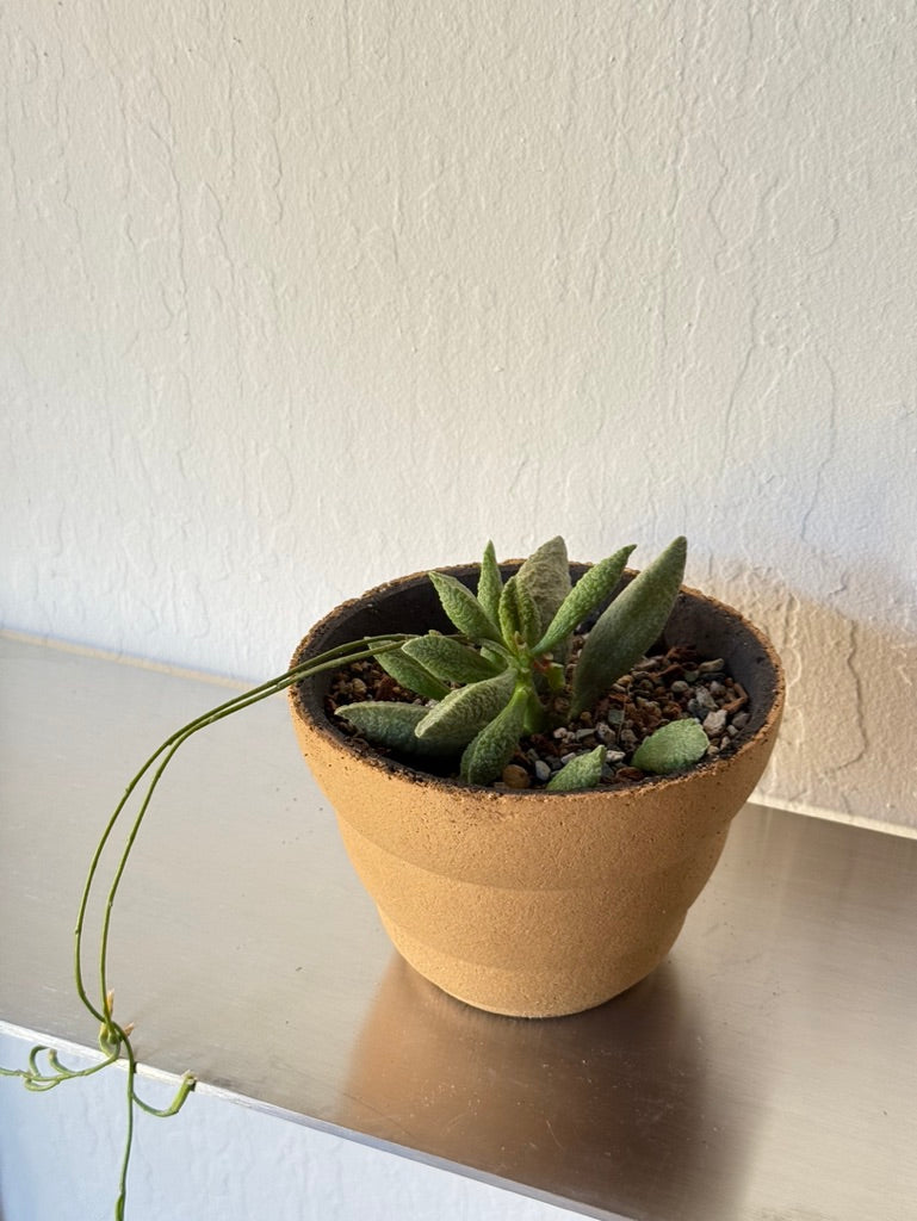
1. how far away is the pot rim at (502, 795) from the camera in this shot
Tell me briefly.
I'd estimate 43.4 centimeters.
2. Please report the distance between the lens and the potted plant at (565, 831). Tell me briefly.
Estimated at 43.6 centimeters.
3. Quick one: depth of the succulent plant at (527, 664)? Tell me briefly.
I'd estimate 46.9 centimeters.
